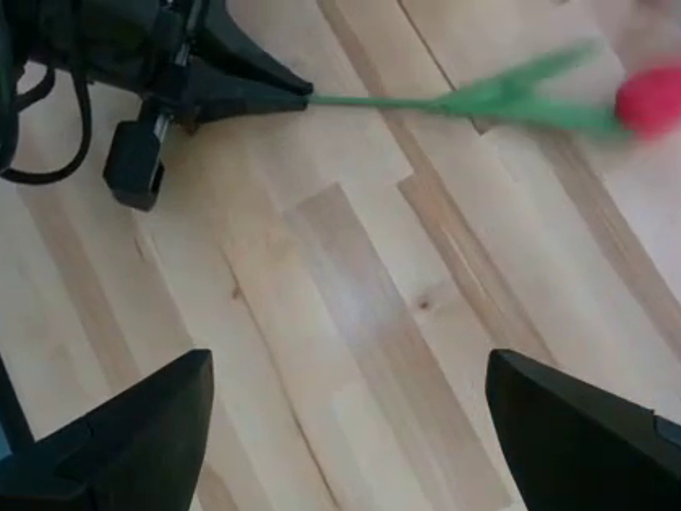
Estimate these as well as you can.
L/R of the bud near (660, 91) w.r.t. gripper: Right
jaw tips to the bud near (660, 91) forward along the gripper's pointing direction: 8.4 inches
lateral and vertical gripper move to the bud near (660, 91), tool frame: 7.1 inches right; 2.2 inches up
